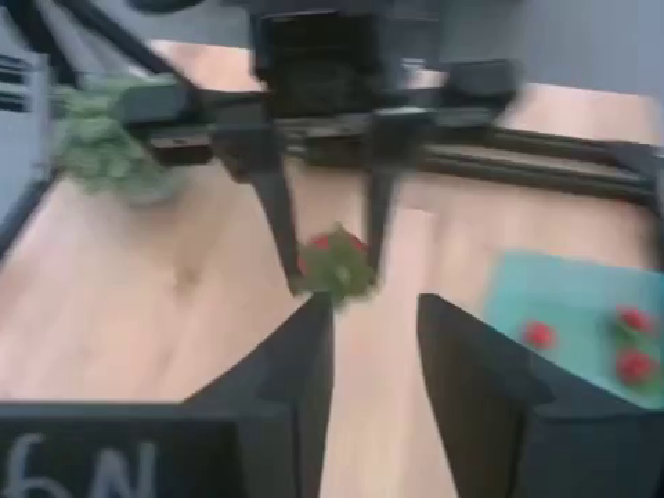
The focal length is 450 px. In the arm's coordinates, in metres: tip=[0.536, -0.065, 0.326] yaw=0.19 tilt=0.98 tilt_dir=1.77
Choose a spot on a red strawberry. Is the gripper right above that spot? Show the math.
Red strawberry: at (637, 365)
Spot straight below the gripper: (341, 496)
Error right in the image ≈ 0.279 m
Error up in the image ≈ 0.105 m
Image right, in the arm's axes = (cos(yaw), sin(yaw)) = (cos(0.19), sin(0.19)) = (0.982, 0.189)
Image up, in the arm's axes = (-sin(yaw), cos(yaw)) = (-0.189, 0.982)
Move = error right · image right + error up · image up = 0.279 · (0.982, 0.189) + 0.105 · (-0.189, 0.982) = (0.254, 0.156) m
New position = tip + move = (0.536, -0.065) + (0.254, 0.156) = (0.790, 0.091) m
Length of the move = √(0.254² + 0.156²) = 0.298 m
Lined up (within 0.02 m)? 0.298 ≥ 0.02, so no
